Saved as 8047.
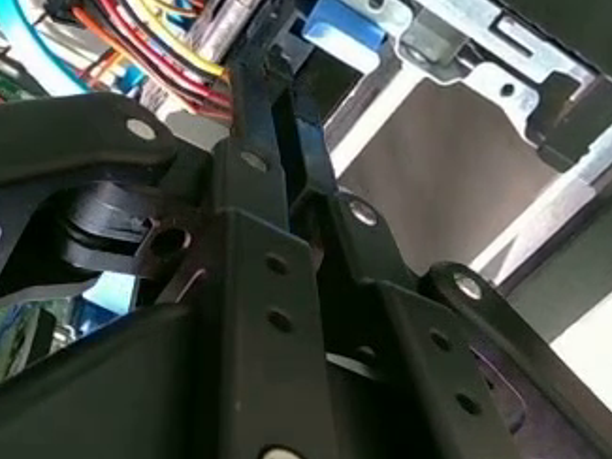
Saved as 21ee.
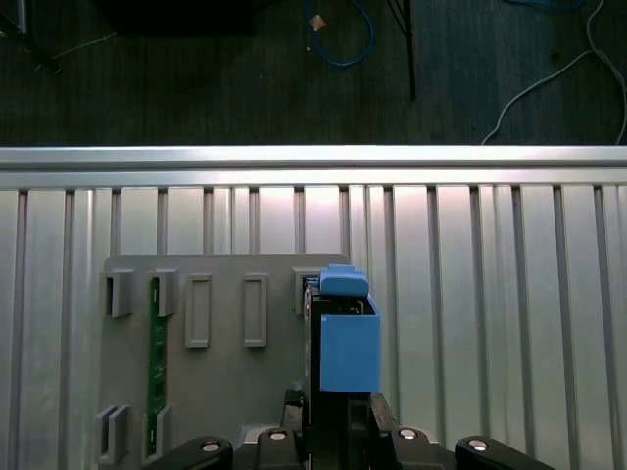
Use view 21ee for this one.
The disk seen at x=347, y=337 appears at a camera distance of 12.8 centimetres.
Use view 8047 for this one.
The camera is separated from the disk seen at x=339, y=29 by 15.2 centimetres.
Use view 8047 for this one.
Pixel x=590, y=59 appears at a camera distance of 14.7 centimetres.
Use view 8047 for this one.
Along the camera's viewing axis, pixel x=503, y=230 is 17.8 centimetres out.
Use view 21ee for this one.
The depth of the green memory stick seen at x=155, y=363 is 29.8 centimetres.
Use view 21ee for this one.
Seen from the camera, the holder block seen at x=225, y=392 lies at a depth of 31.9 centimetres.
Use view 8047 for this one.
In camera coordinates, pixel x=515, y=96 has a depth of 16.6 centimetres.
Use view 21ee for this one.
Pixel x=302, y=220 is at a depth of 34.2 centimetres.
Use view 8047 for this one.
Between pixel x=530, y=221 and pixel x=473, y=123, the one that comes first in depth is pixel x=530, y=221.
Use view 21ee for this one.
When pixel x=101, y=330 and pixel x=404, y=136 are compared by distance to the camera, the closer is pixel x=101, y=330.
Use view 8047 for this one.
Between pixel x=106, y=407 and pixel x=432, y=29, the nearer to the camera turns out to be pixel x=106, y=407.
